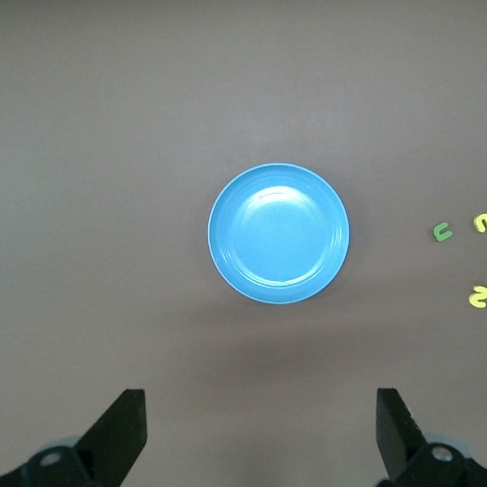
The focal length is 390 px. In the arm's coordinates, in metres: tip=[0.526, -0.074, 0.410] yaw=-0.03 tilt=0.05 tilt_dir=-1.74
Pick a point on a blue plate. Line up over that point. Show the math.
Blue plate: at (278, 228)
Where the gripper would land: (282, 251)
Gap right in the image ~ -0.005 m
Gap up in the image ~ 0.033 m
Image right, in the arm's axes = (cos(yaw), sin(yaw)) = (cos(-0.03), sin(-0.03)) = (1.000, -0.030)
Image up, in the arm's axes = (-sin(yaw), cos(yaw)) = (0.030, 1.000)
Move = gap right * image right + gap up * image up = -0.005 * (1.000, -0.030) + 0.033 * (0.030, 1.000) = (-0.004, 0.033) m
Target = tip + move = (0.526, -0.074) + (-0.004, 0.033) = (0.522, -0.041) m
Distance to move = sqrt((-0.004)**2 + 0.033**2) = 0.033 m
Lined up already (within 0.02 m)? 0.033 >= 0.02, so no
